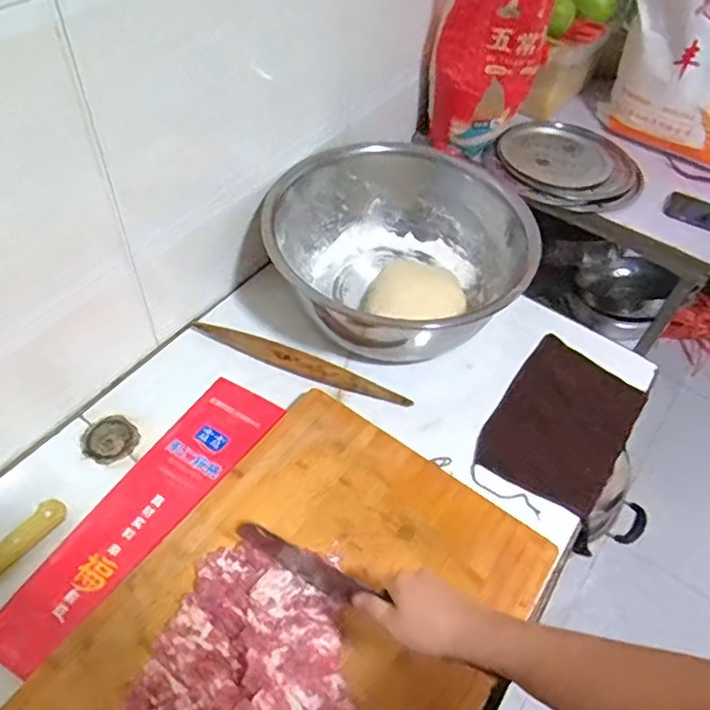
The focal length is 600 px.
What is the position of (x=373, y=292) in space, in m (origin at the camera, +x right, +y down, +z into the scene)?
(0.031, -0.102, 0.982)

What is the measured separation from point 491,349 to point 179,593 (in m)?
0.544

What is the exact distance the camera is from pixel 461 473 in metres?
0.786

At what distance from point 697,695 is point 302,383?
58.3cm

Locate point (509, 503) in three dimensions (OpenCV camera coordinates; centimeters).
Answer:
(19.7, 18.8, 76.9)

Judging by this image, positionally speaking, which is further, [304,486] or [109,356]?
[109,356]

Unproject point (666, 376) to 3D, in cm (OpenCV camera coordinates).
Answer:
(95.5, 6.6, 185.4)

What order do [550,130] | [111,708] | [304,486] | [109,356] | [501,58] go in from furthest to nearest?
[550,130] > [501,58] > [109,356] > [304,486] > [111,708]

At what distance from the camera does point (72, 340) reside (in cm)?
80.6

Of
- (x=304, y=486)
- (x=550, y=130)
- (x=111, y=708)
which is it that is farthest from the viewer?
(x=550, y=130)

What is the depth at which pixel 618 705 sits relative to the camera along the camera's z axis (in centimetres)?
41.0

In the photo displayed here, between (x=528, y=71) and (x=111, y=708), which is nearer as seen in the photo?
(x=111, y=708)

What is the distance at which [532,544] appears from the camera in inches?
27.54

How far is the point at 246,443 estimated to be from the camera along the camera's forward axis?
787mm

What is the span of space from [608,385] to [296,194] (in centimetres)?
55.2

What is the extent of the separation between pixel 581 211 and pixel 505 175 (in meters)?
0.157

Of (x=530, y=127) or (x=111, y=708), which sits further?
(x=530, y=127)

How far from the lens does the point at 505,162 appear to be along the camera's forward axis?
3.808ft

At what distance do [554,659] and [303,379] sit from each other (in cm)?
50.6

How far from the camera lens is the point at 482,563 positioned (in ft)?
2.259

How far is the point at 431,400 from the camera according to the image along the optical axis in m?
0.850

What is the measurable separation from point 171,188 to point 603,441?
3.340 ft

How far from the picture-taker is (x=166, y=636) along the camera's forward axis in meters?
0.604
